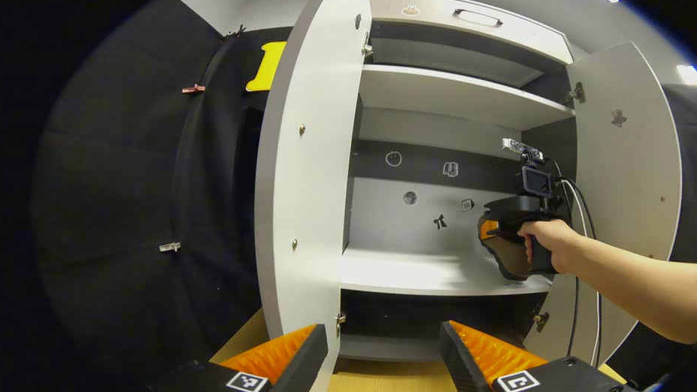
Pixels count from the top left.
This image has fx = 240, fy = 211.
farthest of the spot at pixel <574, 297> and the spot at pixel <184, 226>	the spot at pixel <184, 226>
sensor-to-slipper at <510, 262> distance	13.5 inches
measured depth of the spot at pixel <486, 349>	3.2 inches
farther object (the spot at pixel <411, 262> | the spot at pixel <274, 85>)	the spot at pixel <411, 262>
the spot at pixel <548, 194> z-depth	10.8 inches
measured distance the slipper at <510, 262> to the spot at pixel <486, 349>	13.7 inches
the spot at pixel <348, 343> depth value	17.9 inches
